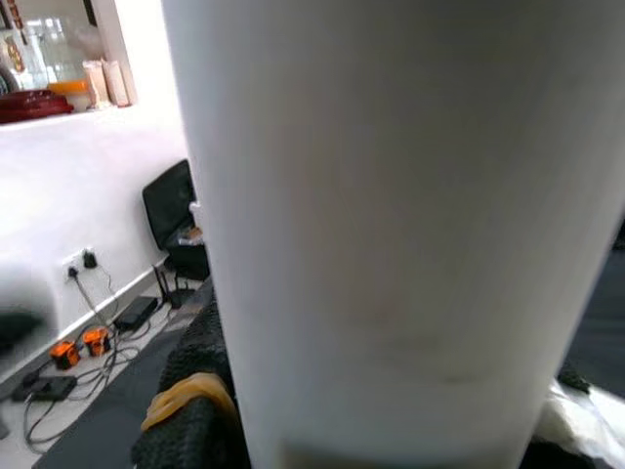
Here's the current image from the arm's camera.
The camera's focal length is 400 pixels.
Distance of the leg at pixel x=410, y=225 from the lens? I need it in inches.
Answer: 1.7
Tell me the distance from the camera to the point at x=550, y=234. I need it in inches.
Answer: 1.8
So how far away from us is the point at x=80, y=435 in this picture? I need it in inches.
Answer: 11.0
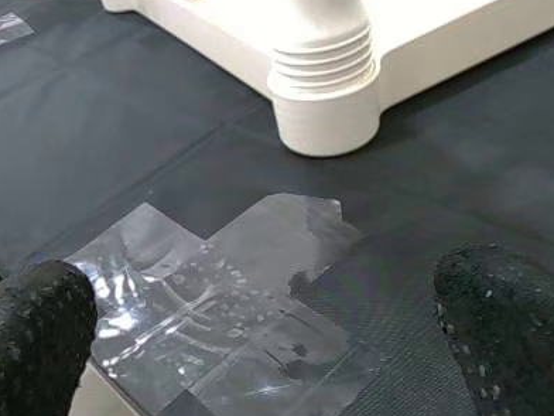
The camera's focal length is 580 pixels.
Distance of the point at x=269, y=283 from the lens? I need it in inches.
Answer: 9.3
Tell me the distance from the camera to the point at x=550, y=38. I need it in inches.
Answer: 13.7
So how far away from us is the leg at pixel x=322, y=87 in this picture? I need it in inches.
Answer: 10.6
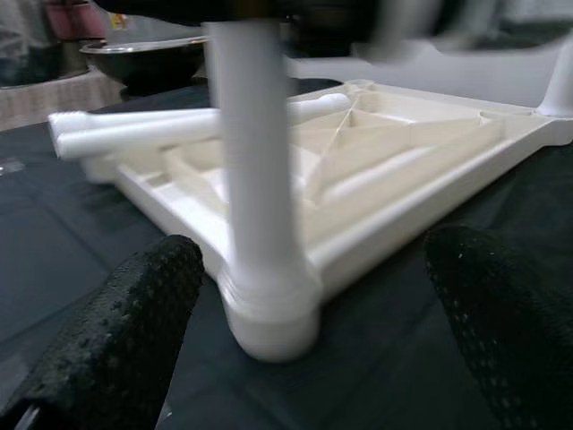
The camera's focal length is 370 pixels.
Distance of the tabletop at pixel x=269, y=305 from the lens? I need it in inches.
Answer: 6.4
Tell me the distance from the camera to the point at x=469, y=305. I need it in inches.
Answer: 3.1
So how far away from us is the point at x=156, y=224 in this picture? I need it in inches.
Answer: 11.5
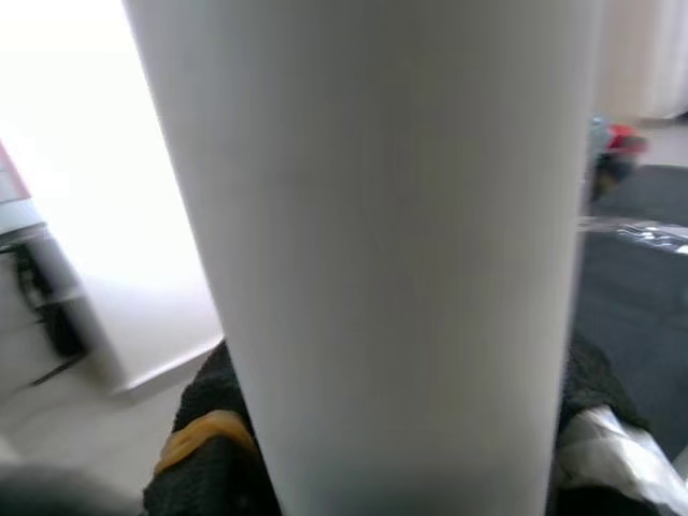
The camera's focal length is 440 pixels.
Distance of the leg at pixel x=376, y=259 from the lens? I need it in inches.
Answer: 1.8
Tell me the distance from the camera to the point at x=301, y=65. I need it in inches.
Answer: 1.5
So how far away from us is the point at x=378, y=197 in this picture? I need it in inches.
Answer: 1.7
